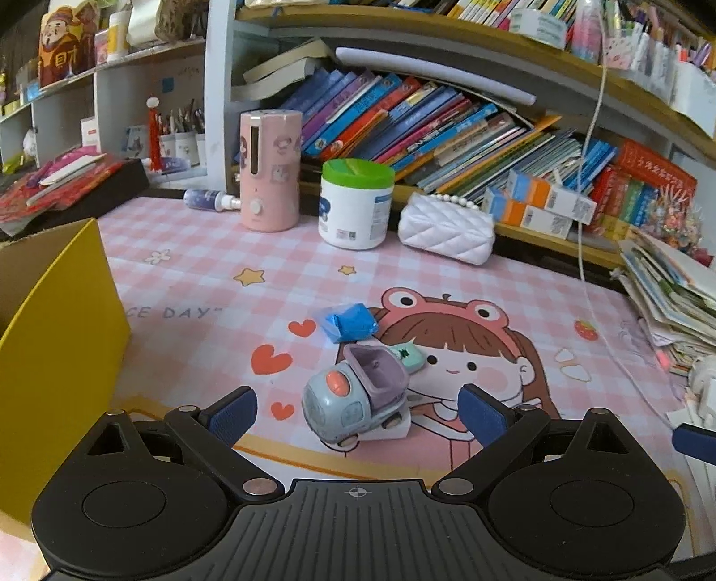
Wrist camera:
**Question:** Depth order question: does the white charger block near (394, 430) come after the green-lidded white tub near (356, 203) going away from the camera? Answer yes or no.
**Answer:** no

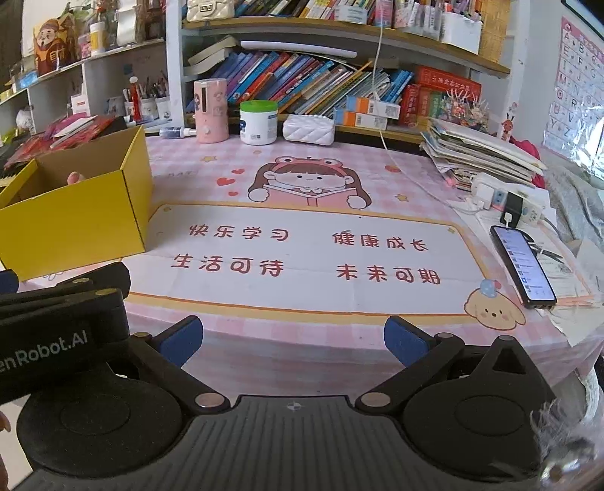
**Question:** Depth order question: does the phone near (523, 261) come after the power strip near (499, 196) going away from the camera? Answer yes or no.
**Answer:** no

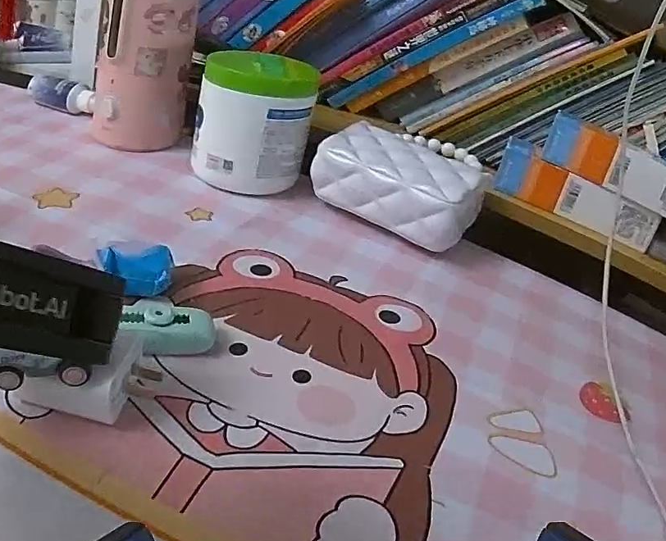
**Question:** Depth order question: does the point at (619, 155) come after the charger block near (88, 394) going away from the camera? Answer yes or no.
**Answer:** yes

